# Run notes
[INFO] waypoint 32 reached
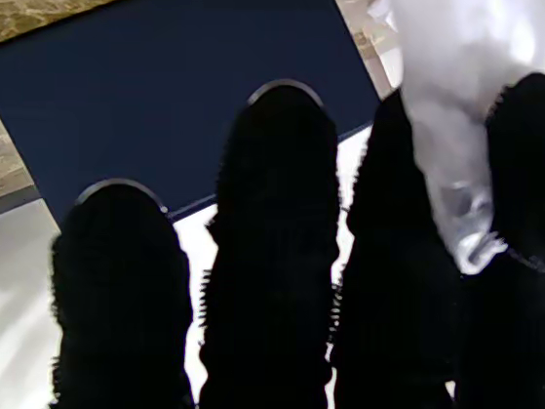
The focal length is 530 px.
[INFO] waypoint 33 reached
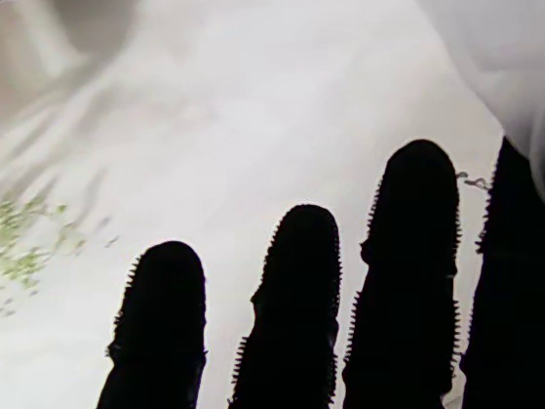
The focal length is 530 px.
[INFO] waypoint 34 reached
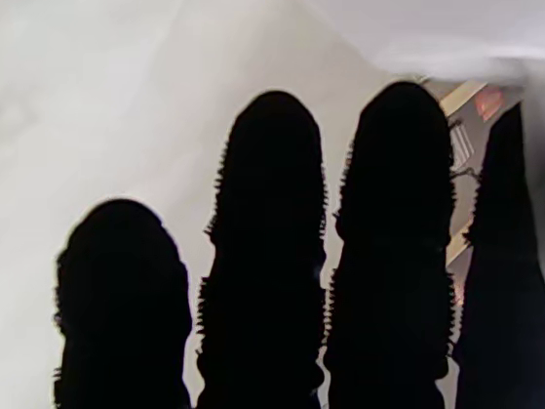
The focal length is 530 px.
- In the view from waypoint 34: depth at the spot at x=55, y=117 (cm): 64.6
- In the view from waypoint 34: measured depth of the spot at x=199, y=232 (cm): 71.6
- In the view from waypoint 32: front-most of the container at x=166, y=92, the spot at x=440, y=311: spot at x=440, y=311
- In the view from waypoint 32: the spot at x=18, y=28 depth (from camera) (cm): 19.7
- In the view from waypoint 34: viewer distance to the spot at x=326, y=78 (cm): 75.6
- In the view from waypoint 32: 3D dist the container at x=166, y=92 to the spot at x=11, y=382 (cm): 39.6
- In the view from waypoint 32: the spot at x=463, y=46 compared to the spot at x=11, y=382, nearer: spot at x=463, y=46
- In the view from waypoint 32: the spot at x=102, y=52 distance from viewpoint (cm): 20.1
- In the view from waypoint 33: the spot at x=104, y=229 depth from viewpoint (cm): 59.9
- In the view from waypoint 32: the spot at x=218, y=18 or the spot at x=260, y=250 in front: spot at x=260, y=250
